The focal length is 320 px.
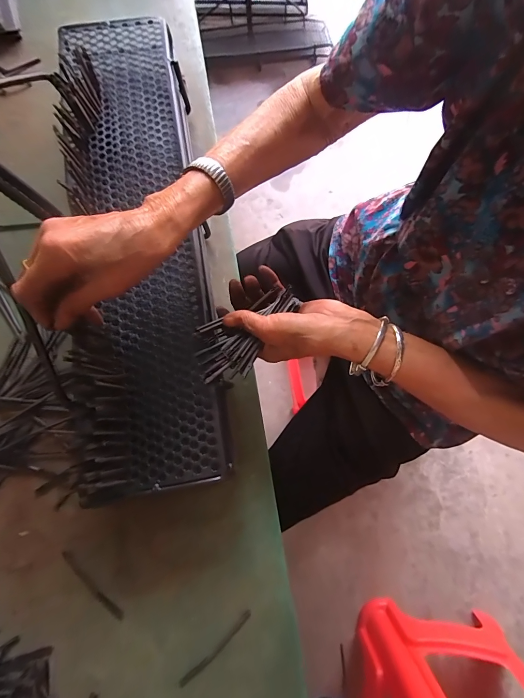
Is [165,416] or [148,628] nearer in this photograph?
[165,416]

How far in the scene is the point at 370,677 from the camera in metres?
0.772

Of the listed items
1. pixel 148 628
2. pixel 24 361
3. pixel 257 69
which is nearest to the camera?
pixel 148 628

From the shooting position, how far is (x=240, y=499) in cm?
39.7

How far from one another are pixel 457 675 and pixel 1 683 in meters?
1.102

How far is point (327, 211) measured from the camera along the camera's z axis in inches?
46.61

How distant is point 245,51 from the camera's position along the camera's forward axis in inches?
46.17

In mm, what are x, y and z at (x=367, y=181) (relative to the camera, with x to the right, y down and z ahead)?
(404, -635, 1132)

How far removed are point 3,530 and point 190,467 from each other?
0.256 meters

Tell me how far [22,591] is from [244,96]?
1.520m

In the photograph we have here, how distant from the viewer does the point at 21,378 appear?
0.440 metres

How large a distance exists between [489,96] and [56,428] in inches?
20.70

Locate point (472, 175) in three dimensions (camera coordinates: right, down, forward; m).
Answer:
(0.155, -0.127, 0.213)

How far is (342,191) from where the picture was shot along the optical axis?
1.148m

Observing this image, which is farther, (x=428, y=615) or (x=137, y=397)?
(x=428, y=615)

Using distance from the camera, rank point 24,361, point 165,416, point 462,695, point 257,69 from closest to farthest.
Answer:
point 165,416 < point 24,361 < point 462,695 < point 257,69

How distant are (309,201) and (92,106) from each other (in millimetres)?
877

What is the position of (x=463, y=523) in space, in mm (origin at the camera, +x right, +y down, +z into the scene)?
(594, 500, 905)

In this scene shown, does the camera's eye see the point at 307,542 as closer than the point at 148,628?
No

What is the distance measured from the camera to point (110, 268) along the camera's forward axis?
10.22 inches

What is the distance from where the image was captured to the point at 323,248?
48.7 centimetres

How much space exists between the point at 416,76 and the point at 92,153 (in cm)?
37.3

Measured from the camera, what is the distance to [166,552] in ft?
1.277
